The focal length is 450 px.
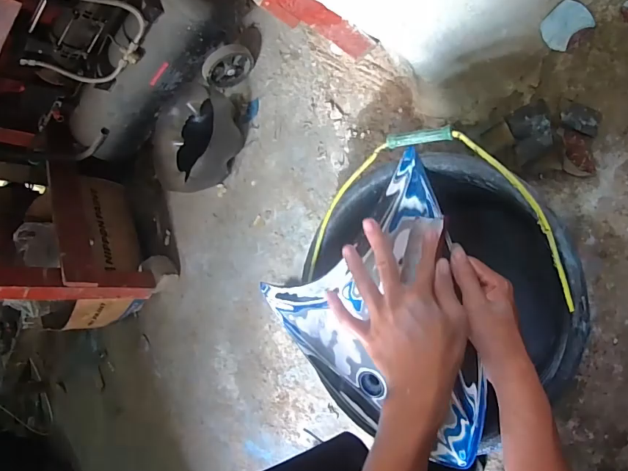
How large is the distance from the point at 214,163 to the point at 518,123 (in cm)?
59.2

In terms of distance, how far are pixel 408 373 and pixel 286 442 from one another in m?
0.663

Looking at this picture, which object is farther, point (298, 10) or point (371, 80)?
point (371, 80)

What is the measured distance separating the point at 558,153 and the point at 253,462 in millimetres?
916

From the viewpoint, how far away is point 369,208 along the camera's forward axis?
513 millimetres

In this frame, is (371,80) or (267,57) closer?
(371,80)

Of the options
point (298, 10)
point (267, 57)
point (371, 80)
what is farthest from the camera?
point (267, 57)

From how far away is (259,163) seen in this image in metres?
0.964

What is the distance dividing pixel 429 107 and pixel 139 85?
1.994 ft

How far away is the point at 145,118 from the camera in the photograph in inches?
38.29

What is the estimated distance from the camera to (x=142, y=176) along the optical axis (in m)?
1.223

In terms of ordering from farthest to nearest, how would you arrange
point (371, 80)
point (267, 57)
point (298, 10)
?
point (267, 57) > point (371, 80) > point (298, 10)

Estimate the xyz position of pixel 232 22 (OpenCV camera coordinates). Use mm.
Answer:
(-191, -469, 912)

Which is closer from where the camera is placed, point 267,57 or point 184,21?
point 184,21

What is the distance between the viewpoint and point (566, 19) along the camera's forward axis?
0.558 metres

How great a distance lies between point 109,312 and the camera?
105.0cm

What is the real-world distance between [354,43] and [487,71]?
0.226 meters

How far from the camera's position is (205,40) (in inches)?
34.34

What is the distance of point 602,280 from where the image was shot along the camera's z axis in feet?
1.824

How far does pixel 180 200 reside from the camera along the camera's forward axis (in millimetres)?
1114

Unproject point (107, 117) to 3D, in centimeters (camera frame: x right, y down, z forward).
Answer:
(-47.5, -26.6, 93.1)

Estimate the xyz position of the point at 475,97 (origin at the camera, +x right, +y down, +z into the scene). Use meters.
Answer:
(0.258, -0.226, 0.676)

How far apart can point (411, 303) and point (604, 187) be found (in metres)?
0.411
